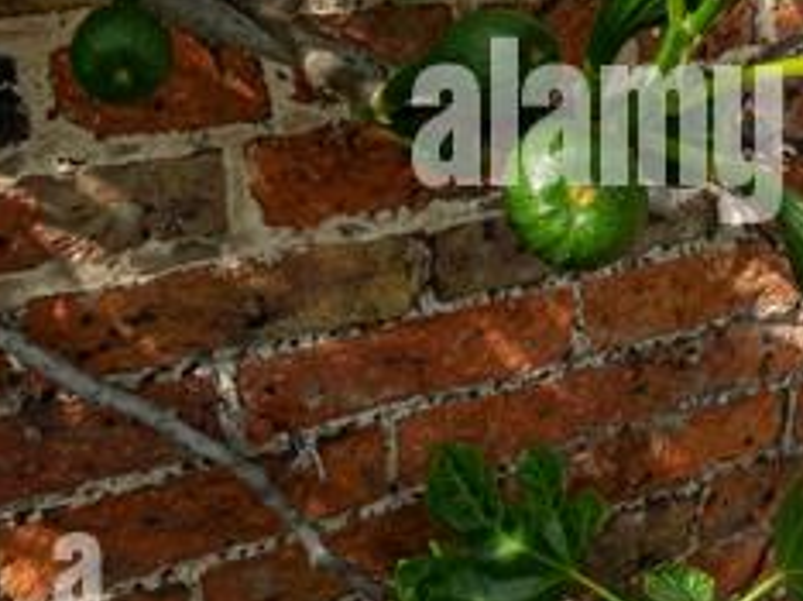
> Determine whether the red brick at 228,307 is located at a distance greater than 50 centimetres from the camera. True or false?
True
> What's the distance from my viewpoint to the spot at pixel 639,331?
That's 125.7 centimetres.
> Verify: the spot at pixel 15,149 has smaller depth from the camera than the spot at pixel 475,207. True or false?
True
> What is the distance between the camera and the spot at pixel 386,482?
Its depth is about 116.7 centimetres.
> Distance between the spot at pixel 386,482 and the red brick at 228,307 please
It comes to 14.7 centimetres.
> Report the point-to-point distance between the spot at pixel 15,149 and the spot at pixel 639,331.
Just about 40.3 centimetres.
